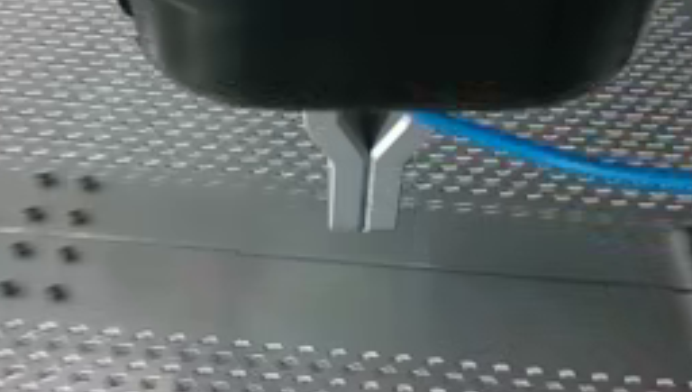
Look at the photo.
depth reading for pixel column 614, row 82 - 27.1 inches
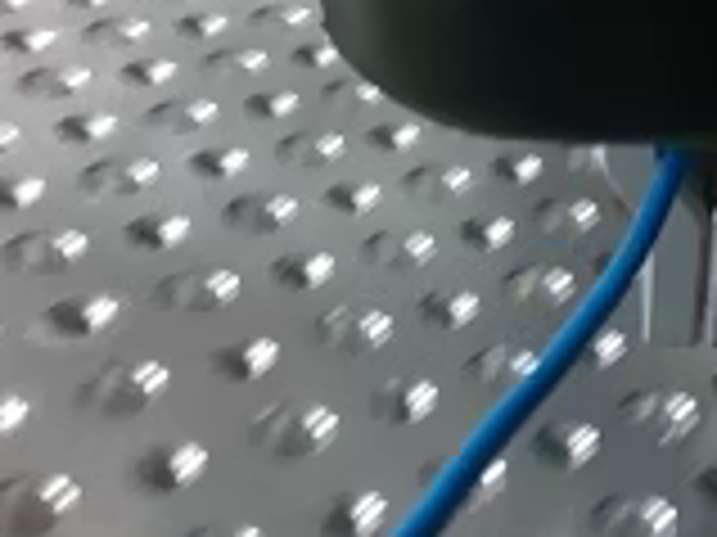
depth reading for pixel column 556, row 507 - 6.0 inches
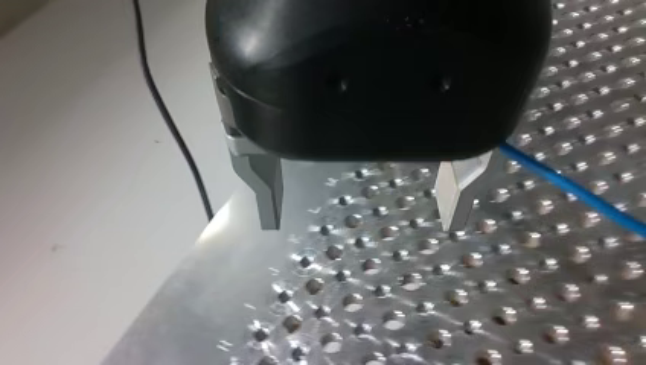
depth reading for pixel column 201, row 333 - 8.3 inches
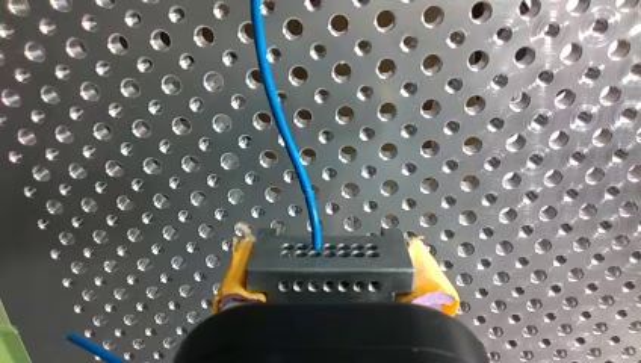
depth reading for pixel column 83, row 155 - 9.1 inches
